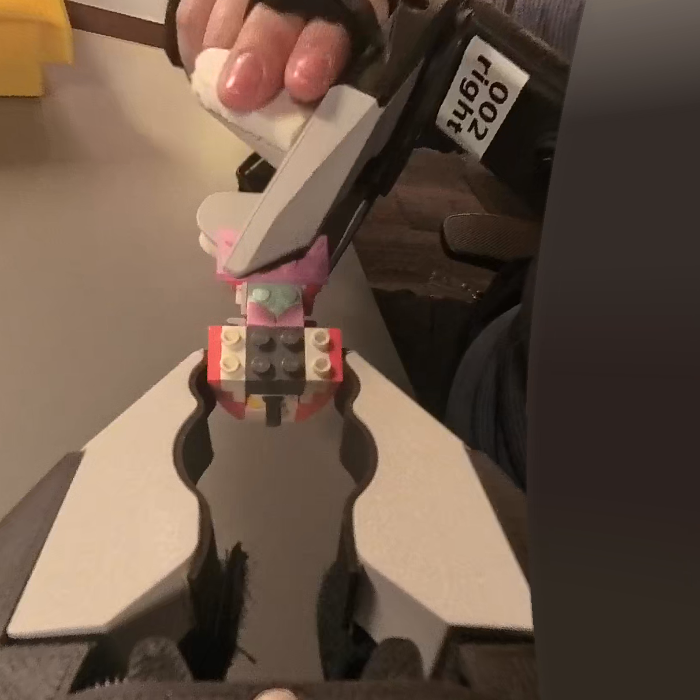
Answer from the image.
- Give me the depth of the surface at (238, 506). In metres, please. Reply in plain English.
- Depth: 0.207 m.
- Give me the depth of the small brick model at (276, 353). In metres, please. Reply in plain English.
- Depth: 0.122 m.
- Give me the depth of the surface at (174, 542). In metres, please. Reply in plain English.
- Depth: 0.068 m.
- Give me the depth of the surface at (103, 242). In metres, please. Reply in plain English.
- Depth: 0.271 m.
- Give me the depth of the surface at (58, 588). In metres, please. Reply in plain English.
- Depth: 0.058 m.
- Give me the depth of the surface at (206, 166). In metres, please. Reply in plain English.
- Depth: 0.356 m.
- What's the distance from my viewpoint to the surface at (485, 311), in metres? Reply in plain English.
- That's 0.475 m.
